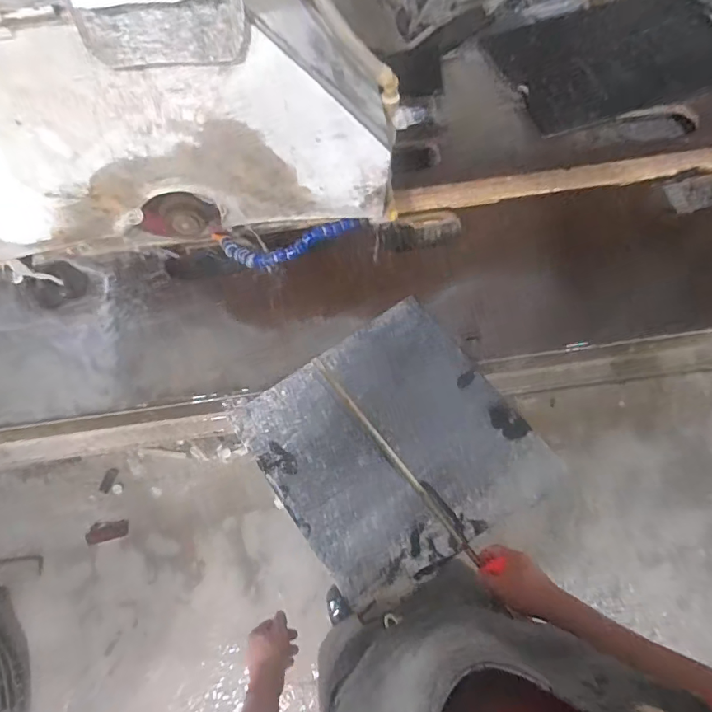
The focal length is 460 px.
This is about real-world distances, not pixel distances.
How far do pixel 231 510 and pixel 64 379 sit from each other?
0.816m

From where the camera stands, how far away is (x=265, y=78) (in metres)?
0.551

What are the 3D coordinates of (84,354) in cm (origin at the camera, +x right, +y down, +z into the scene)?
(-52.3, -0.2, 83.1)

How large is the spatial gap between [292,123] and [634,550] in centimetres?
153.2

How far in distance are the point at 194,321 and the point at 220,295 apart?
0.074 m

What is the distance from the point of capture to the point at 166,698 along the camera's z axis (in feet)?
4.127

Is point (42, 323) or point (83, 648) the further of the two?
point (83, 648)

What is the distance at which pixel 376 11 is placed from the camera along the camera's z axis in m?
1.123

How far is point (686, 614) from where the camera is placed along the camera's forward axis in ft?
4.503

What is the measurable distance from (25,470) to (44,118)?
52.81 inches

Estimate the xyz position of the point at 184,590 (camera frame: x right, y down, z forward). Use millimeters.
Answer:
(-549, 743, 1368)

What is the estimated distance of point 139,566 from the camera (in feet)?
4.539

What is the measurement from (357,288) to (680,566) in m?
1.328

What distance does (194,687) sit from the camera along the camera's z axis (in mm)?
1261

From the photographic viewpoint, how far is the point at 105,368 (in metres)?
0.829

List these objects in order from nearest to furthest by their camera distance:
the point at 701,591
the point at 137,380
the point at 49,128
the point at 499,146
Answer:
the point at 49,128 → the point at 137,380 → the point at 499,146 → the point at 701,591

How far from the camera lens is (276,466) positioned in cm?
75.7

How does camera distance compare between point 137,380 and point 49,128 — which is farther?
point 137,380

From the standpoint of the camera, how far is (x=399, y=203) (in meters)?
0.993

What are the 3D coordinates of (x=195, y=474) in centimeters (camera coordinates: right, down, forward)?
(-55.1, 40.3, 149.2)

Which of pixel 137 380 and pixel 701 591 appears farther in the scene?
pixel 701 591

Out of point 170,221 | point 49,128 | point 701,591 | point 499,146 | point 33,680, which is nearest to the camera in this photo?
point 49,128

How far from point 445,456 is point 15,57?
779 millimetres
